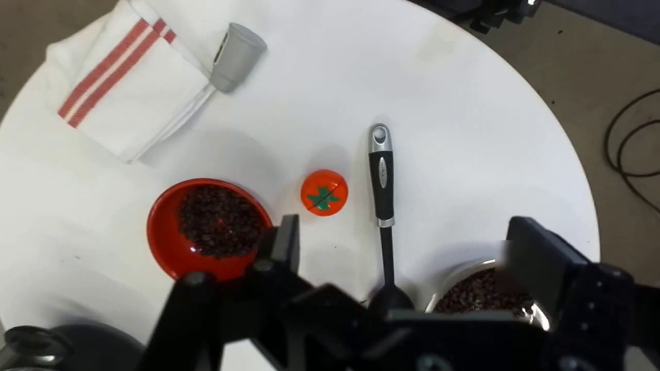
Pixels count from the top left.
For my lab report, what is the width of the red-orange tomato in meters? 0.058 metres.
